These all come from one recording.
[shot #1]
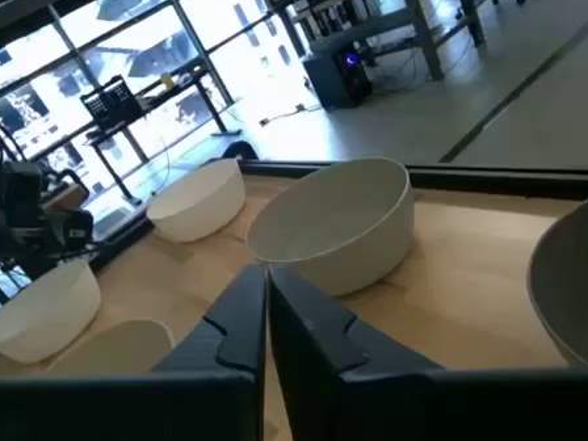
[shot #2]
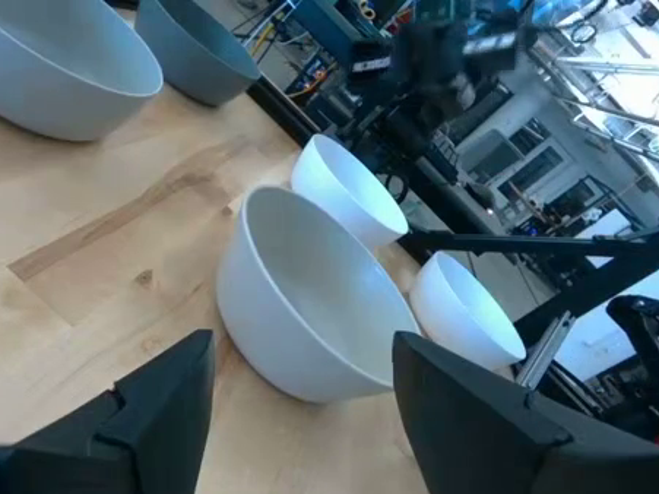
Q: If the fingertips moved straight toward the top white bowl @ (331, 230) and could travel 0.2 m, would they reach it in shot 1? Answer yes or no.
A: no
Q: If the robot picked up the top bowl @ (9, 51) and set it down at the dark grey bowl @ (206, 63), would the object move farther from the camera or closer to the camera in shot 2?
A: farther
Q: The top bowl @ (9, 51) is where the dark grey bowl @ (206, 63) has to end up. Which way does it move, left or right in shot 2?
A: left
